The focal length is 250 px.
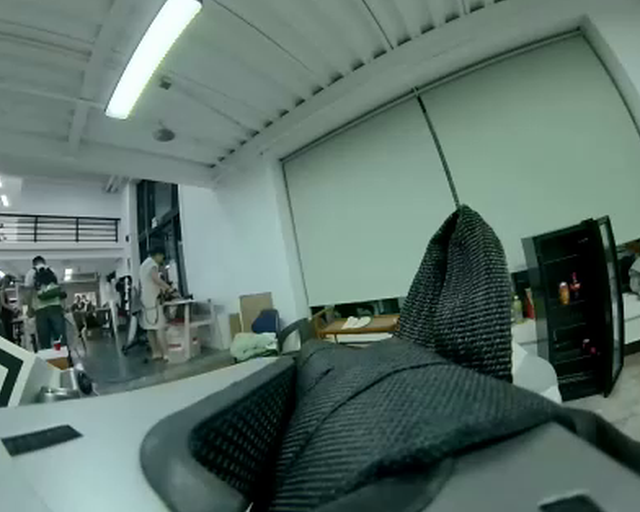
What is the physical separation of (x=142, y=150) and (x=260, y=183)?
4.912 feet

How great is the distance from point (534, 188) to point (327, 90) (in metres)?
1.994

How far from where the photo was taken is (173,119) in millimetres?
2043

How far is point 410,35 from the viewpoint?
61.68 inches

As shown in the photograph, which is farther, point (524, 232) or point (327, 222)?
point (327, 222)

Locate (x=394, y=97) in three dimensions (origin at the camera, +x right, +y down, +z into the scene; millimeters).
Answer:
(714, -1473, 1997)

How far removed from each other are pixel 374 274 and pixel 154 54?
2367 millimetres

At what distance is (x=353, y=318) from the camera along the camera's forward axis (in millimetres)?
1960

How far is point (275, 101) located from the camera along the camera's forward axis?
2197 millimetres

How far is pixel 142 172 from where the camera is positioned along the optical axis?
7.919 feet

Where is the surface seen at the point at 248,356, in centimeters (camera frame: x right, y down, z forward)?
(-65.2, 94.6, 218.5)

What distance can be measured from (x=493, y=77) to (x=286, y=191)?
236.6 cm

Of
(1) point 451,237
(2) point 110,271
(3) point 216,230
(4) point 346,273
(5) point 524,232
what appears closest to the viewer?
(1) point 451,237

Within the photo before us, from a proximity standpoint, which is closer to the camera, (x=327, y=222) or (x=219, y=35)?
(x=219, y=35)

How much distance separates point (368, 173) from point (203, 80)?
5.639 feet

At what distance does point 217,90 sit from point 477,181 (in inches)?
93.27

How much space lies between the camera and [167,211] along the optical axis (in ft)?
15.983

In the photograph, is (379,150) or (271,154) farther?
(271,154)

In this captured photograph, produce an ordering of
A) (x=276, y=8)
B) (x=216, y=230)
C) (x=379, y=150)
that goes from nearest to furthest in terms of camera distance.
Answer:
(x=276, y=8), (x=379, y=150), (x=216, y=230)

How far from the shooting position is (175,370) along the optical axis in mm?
2341

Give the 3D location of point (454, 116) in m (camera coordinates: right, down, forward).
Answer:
(1.158, -1.156, 1.765)

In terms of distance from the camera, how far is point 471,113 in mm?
1686

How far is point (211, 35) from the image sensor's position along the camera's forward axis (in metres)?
1.270
